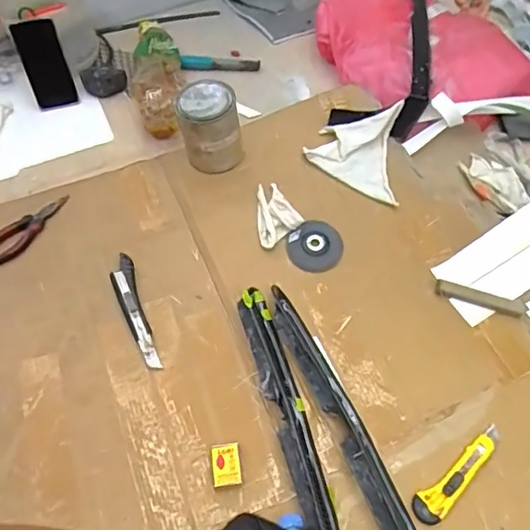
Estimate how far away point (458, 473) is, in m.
0.690
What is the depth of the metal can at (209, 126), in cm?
93.2
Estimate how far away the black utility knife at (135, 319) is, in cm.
80.3
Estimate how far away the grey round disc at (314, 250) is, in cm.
87.4
